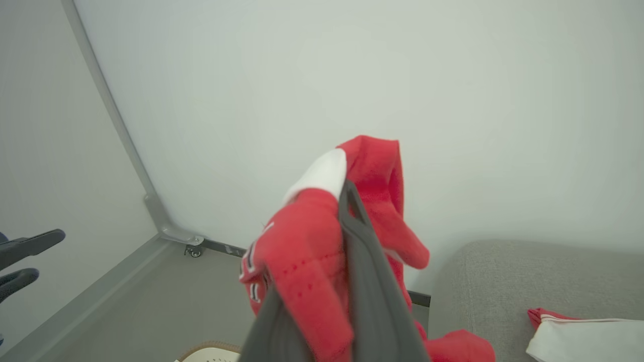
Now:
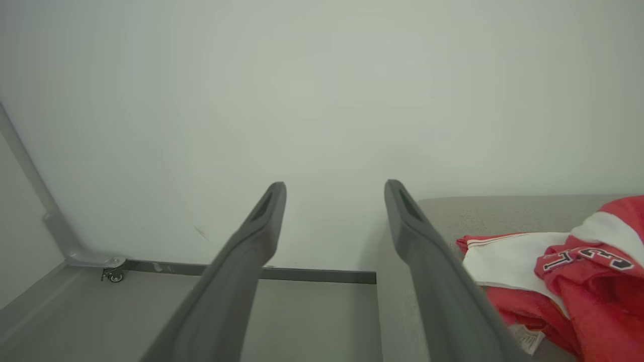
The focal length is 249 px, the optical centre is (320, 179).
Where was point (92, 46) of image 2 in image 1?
[186, 61]
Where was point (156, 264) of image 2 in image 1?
[227, 247]
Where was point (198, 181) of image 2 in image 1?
[266, 185]
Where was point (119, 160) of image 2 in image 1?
[204, 159]
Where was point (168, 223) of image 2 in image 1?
[239, 216]
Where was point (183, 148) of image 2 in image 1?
[256, 155]
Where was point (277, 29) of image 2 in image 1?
[351, 51]
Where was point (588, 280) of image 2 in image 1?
out of view
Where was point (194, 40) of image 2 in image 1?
[271, 60]
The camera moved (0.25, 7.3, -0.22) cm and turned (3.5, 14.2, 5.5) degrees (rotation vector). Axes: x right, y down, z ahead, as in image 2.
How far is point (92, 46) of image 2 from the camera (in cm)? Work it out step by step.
Match in image 1: (186, 61)
Lens distortion: too large to triangulate
Depth by eye ≈ 49.8 cm
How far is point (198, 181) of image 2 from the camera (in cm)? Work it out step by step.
Match in image 1: (266, 185)
Lens distortion: small
Without the rotation = (266, 185) rotated by (-3.5, -14.2, -5.5) degrees = (198, 210)
Disparity in y = 210 − 181 = 29 px
Pixels from centre = 210 − 179 = 31 px
Depth = (focal length × move down − pixels from centre × move ahead) ÷ disparity = (249 × 7.3 − 31 × (-0.22)) ÷ 29 = (1817.7 − (-6.82)) ÷ 29 = 1824.52 ÷ 29 = 62.9 cm
